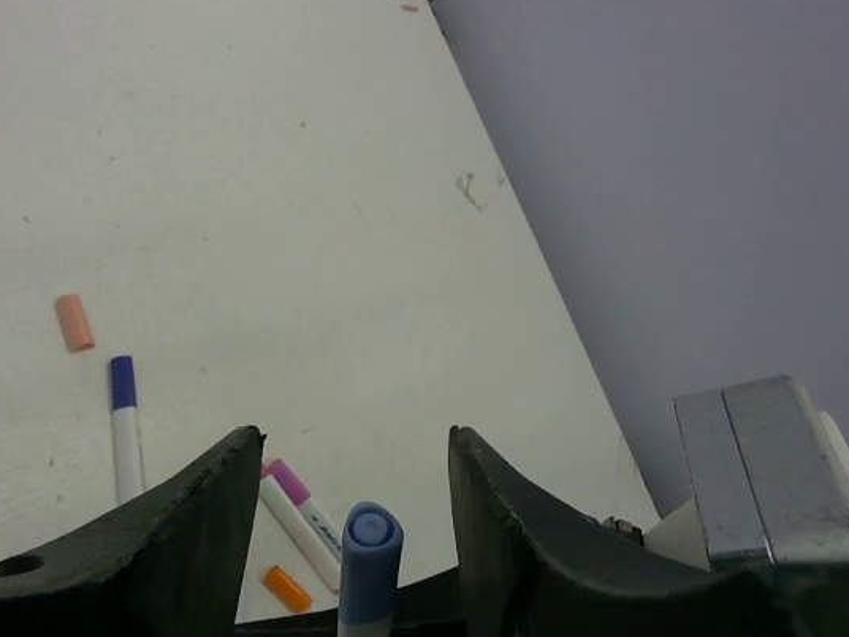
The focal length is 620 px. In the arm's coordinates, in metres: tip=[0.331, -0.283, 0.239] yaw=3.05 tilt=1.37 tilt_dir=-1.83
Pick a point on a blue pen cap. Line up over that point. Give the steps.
Blue pen cap: at (374, 534)
Spot straight below the gripper: (88, 549)
Gap right in the picture ≈ -0.005 m (as if seen from straight overhead; perspective puts the point's pixel right of the landing spot)
Gap up in the picture ≈ -0.024 m (as if seen from straight overhead; perspective puts the point's pixel above the landing spot)
Picture right, in the arm's axes = (cos(yaw), sin(yaw)) = (cos(3.05), sin(3.05)) = (-0.996, 0.091)
Picture up, in the arm's axes = (-sin(yaw), cos(yaw)) = (-0.091, -0.996)
Move = gap right × picture right + gap up × picture up = -0.005 × (-0.996, 0.091) + (-0.024) × (-0.091, -0.996) = (0.007, 0.023) m
New position = tip + move = (0.331, -0.283) + (0.007, 0.023) = (0.338, -0.260) m
Length of the move = √(0.007² + 0.023²) = 0.024 m
Lined up before moving (within 0.02 m)? 0.024 ≥ 0.02, so no
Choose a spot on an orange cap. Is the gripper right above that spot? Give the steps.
Orange cap: at (75, 324)
Spot straight below the gripper: (88, 549)
Gap right in the picture ≈ -0.034 m
Gap up in the picture ≈ 0.114 m
Picture right, in the arm's axes = (cos(yaw), sin(yaw)) = (cos(3.05), sin(3.05)) = (-0.996, 0.091)
Picture up, in the arm's axes = (-sin(yaw), cos(yaw)) = (-0.091, -0.996)
Move = gap right × picture right + gap up × picture up = -0.034 × (-0.996, 0.091) + 0.114 × (-0.091, -0.996) = (0.023, -0.117) m
New position = tip + move = (0.331, -0.283) + (0.023, -0.117) = (0.354, -0.400) m
Length of the move = √(0.023² + (-0.117)²) = 0.119 m
Lined up (within 0.02 m)? 0.119 ≥ 0.02, so no
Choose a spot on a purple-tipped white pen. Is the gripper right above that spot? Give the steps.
Purple-tipped white pen: at (279, 468)
Spot straight below the gripper: (88, 549)
Gap right in the picture ≈ 0.103 m
Gap up in the picture ≈ 0.059 m
Picture right, in the arm's axes = (cos(yaw), sin(yaw)) = (cos(3.05), sin(3.05)) = (-0.996, 0.091)
Picture up, in the arm's axes = (-sin(yaw), cos(yaw)) = (-0.091, -0.996)
Move = gap right × picture right + gap up × picture up = 0.103 × (-0.996, 0.091) + 0.059 × (-0.091, -0.996) = (-0.108, -0.049) m
New position = tip + move = (0.331, -0.283) + (-0.108, -0.049) = (0.223, -0.332) m
Length of the move = √((-0.108)² + (-0.049)²) = 0.119 m
Lined up (within 0.02 m)? 0.119 ≥ 0.02, so no
